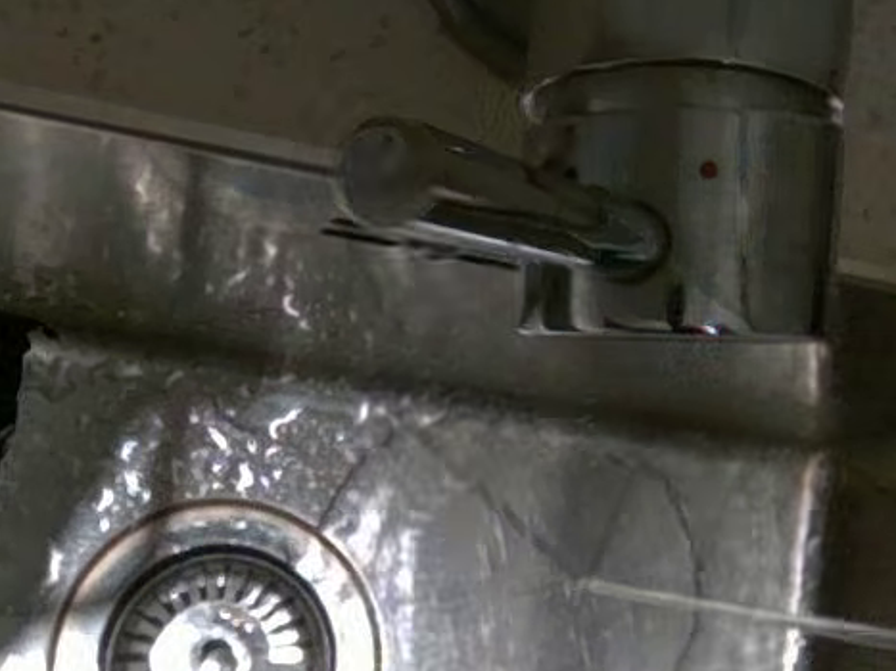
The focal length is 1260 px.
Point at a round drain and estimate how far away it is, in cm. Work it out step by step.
Location: (212, 633)
Opposite edges: (52, 667), (377, 667)
Size in the image = 377 - 52 = 325 px
Physical size ≈ 11.4 cm
Depth = focal length × physical size / size in the image = 1260 × 11.4 / 325 = 44.2 cm
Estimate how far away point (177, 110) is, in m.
0.228
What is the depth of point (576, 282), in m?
0.175
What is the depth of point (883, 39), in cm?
26.3
